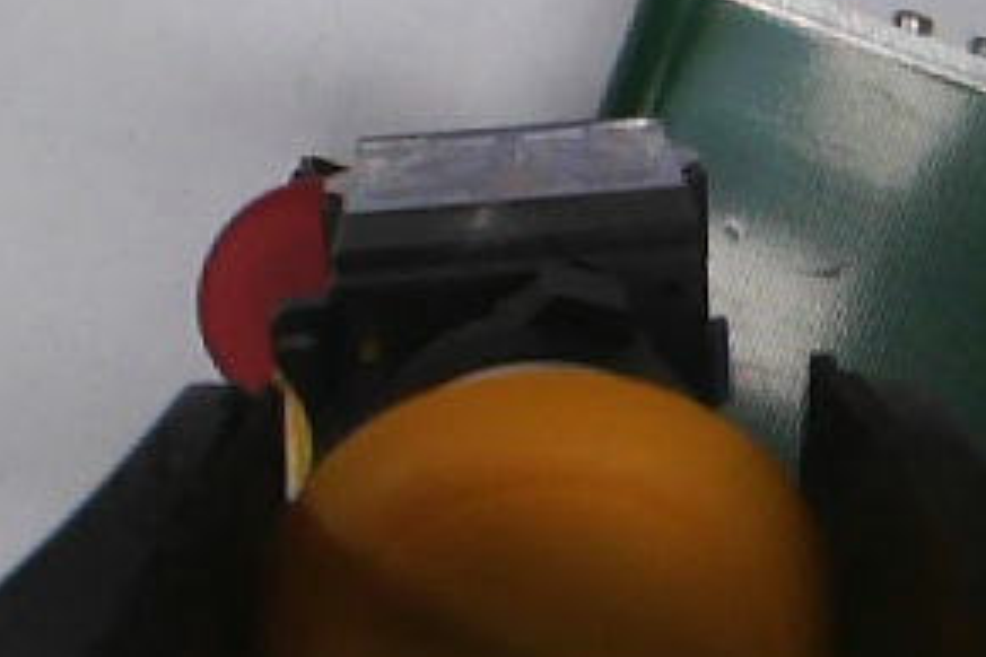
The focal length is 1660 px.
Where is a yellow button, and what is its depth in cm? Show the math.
Position in the image: (547, 604)
Edge pixels: (269, 640), (828, 640)
Size in pixels = 828 − 269 = 559 px
Actual size ≈ 3.6 cm
Distance = focal length × actual size / size in pixels = 1660 × 3.6 / 559 = 10.7 cm
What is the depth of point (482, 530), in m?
0.10
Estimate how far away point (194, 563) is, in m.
0.10
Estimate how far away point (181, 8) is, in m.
0.33
